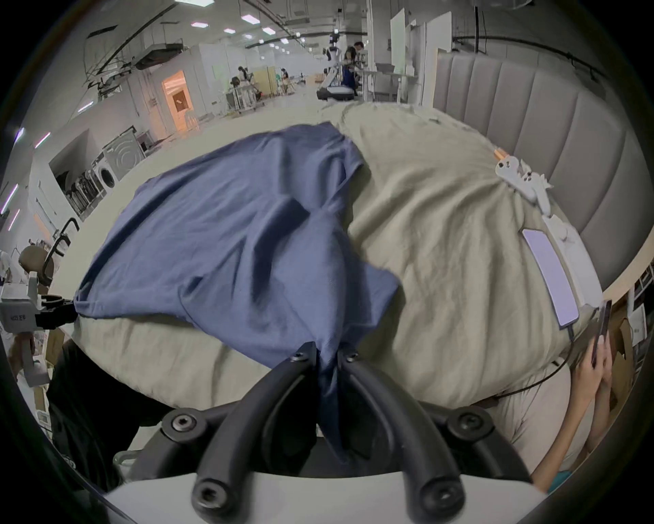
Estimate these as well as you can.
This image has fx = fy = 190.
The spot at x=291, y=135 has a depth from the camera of 367 millimeters.
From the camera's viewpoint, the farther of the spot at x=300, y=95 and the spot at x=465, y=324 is the spot at x=300, y=95.
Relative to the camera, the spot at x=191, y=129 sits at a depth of 3905 millimeters.
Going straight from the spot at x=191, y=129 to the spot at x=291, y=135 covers 6437 millimeters.
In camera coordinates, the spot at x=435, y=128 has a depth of 463 millimeters.
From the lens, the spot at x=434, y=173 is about 282 millimeters away.
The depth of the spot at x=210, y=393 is 120 millimeters.
